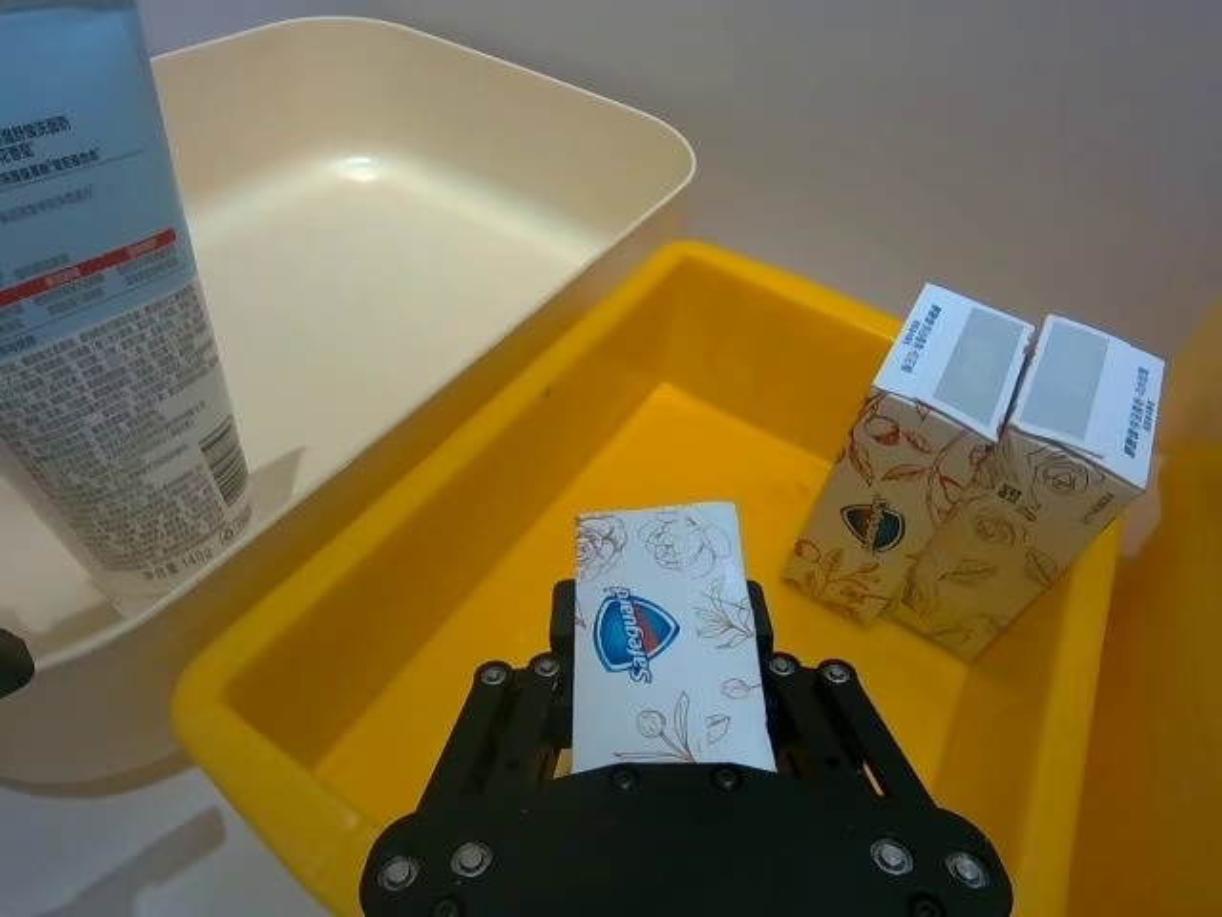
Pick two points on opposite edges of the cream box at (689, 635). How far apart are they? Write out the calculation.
Physical size ≈ 3.5 cm
Edge pixels: (575, 638), (756, 634)
Size in pixels = √((756 − 575)² + (638 − 634)²) = 181 px
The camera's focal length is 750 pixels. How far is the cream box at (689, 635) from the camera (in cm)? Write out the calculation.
Depth = focal length × physical size / size in pixels = 750 × 3.5 / 181 = 14.5 cm
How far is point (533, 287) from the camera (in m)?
0.385
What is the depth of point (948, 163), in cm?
31.9
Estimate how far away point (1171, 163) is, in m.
0.281
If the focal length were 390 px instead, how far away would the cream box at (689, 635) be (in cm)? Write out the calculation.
Depth = focal length × physical size / size in pixels = 390 × 3.5 / 181 = 7.5 cm
